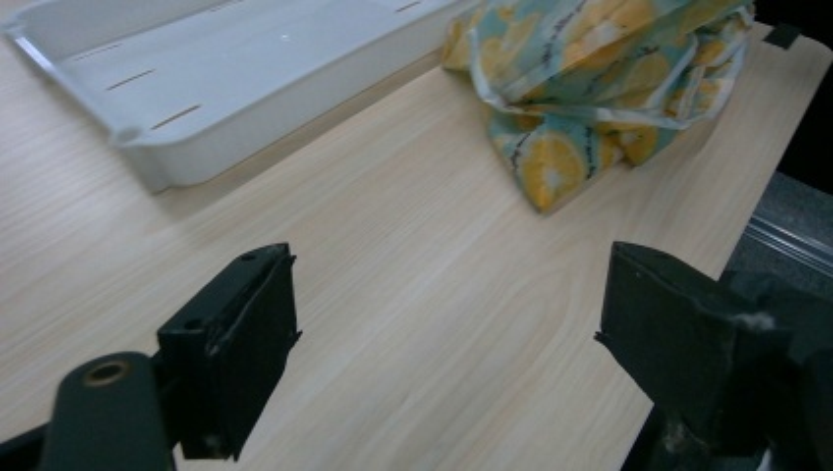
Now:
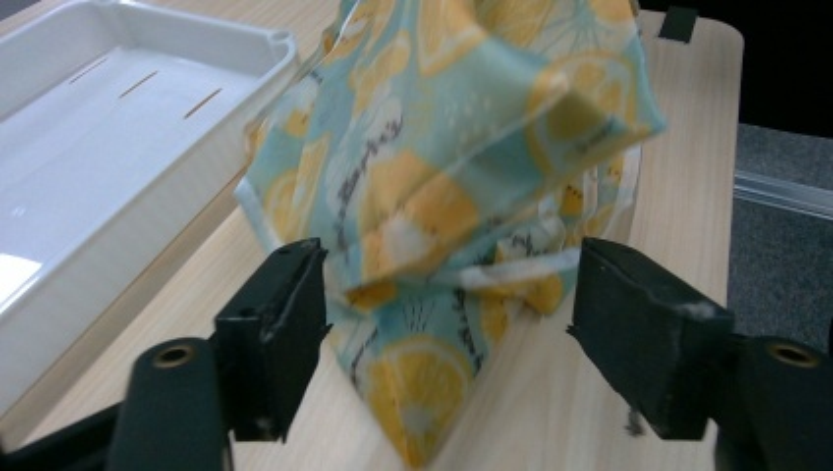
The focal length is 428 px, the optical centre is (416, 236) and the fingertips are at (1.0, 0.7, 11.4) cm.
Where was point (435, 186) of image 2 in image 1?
[634, 1]
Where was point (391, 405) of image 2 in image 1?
[539, 166]
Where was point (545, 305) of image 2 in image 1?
[639, 154]
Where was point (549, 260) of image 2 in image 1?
[652, 118]
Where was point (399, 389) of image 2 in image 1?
[547, 157]
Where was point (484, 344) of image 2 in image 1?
[597, 162]
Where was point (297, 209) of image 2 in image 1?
[509, 48]
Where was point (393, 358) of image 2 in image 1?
[549, 138]
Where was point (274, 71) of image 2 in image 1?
out of view
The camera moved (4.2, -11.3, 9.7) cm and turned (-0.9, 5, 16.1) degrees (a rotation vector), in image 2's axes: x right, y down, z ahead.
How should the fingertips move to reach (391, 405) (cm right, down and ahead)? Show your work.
Same point in image 1: (539, 166)
Lens distortion: small
With the camera's turn undone = (539, 166) rotated by (0.9, -5, -16.1) degrees = (476, 135)
Shift in y = 135 − 405 = -270 px
Pixels from centre = 135 − 236 = -101 px
Depth = (focal length × move down − pixels from centre × move ahead) ÷ shift = (428 × (-11.3) − (-101) × 9.7) ÷ (-270) = (-4836.4 − (-979.7)) ÷ (-270) = -3856.7 ÷ (-270) = 14.3 cm
Right of the camera = (x − centre x) × depth ÷ focal length = (391 − 416) × 14.3 ÷ 428 = -0.8 cm
Down from the camera = (y − centre y) × depth ÷ focal length = (405 − 236) × 14.3 ÷ 428 = 5.6 cm
From the fingertips = (right, down, depth) − fingertips = (-0.8, 5.6, 14.3) − (1.0, 0.7, 11.4) = (-1.8, 4.9, 2.9) cm
Would the fingertips close on that exact spot? no
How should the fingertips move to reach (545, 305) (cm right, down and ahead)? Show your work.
Same point in image 1: (639, 154)
Lens distortion: small
With the camera's turn undone = (639, 154) rotated by (0.9, -5, -16.1) degrees = (564, 99)
Shift in y = 99 − 305 = -206 px
Pixels from centre = 99 − 236 = -137 px
Depth = (focal length × move down − pixels from centre × move ahead) ÷ shift = (428 × (-11.3) − (-137) × 9.7) ÷ (-206) = (-4836.4 − (-1328.9)) ÷ (-206) = -3507.5 ÷ (-206) = 17.0 cm
Right of the camera = (x − centre x) × depth ÷ focal length = (545 − 416) × 17.0 ÷ 428 = 5.1 cm
Down from the camera = (y − centre y) × depth ÷ focal length = (305 − 236) × 17.0 ÷ 428 = 2.7 cm
From the fingertips = (right, down, depth) − fingertips = (5.1, 2.7, 17.0) − (1.0, 0.7, 11.4) = (4.1, 2.0, 5.6) cm
Would the fingertips close on that exact spot? no
